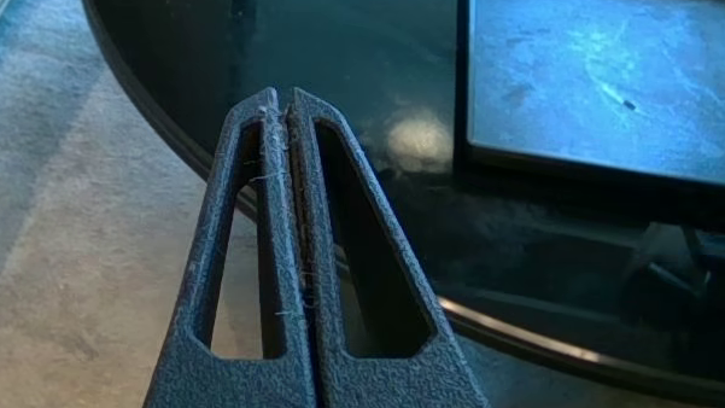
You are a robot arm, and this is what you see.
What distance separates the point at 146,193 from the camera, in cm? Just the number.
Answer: 102.3
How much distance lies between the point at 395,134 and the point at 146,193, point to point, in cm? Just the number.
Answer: 58.8
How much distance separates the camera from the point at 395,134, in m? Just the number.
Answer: 0.524
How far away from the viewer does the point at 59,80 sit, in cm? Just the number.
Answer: 113.5
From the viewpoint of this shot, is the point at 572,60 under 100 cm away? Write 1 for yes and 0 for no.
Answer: 1
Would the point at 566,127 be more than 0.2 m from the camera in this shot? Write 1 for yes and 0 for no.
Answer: 1
